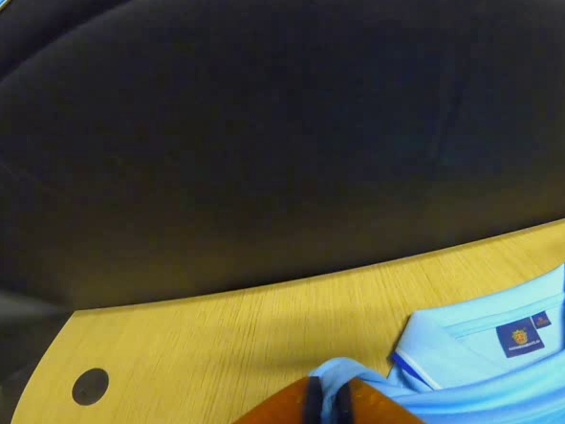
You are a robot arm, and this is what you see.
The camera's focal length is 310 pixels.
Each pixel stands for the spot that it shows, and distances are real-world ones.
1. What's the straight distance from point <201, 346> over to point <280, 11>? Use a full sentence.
A straight line from point <201, 346> to point <280, 11> would be 258 mm long.
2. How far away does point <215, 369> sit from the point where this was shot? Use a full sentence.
The estimated depth of point <215, 369> from the camera is 194 mm.
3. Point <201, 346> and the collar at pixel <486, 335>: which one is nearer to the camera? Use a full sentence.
In the comparison between point <201, 346> and the collar at pixel <486, 335>, the closer to the camera is the collar at pixel <486, 335>.
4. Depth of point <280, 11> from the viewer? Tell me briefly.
The z-distance from the camera to point <280, 11> is 119 mm.
